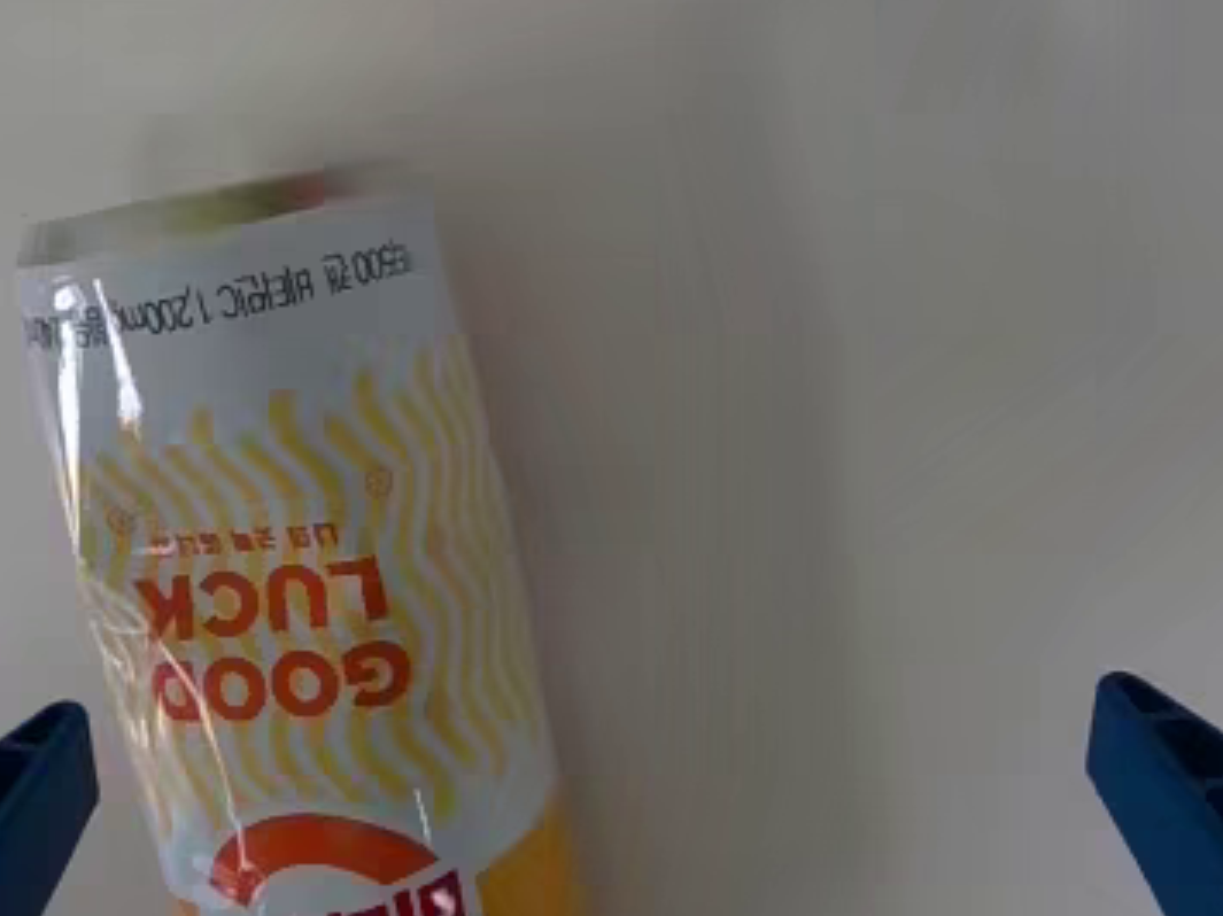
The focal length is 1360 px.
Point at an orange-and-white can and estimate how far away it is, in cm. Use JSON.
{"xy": [280, 483], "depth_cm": 15.4}
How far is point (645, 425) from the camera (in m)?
0.192
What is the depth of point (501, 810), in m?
0.168
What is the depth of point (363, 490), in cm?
15.5
